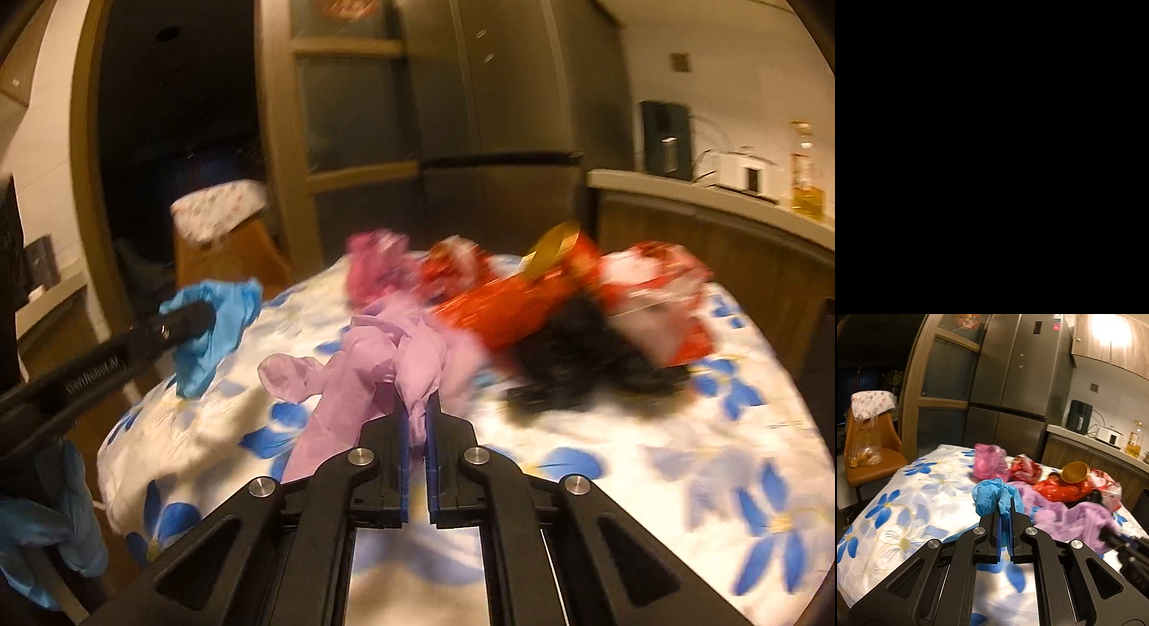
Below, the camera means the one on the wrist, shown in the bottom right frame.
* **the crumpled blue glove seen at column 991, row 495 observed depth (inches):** 5.0
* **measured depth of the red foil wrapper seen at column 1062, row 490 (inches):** 11.2
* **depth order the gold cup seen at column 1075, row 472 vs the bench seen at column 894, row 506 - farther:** gold cup
